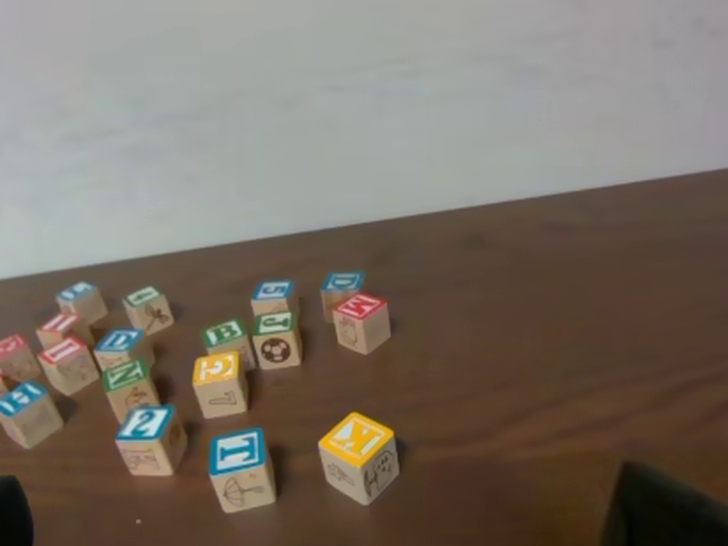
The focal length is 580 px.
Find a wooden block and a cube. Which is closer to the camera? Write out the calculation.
Wooden block: at (357, 444), depth ≈ 29.4 cm
Cube: at (149, 435), depth ≈ 33.0 cm
Comparison: 29.4 < 33.0
Answer: wooden block
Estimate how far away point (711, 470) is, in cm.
27.5
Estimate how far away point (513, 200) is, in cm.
59.2
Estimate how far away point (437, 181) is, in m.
0.588
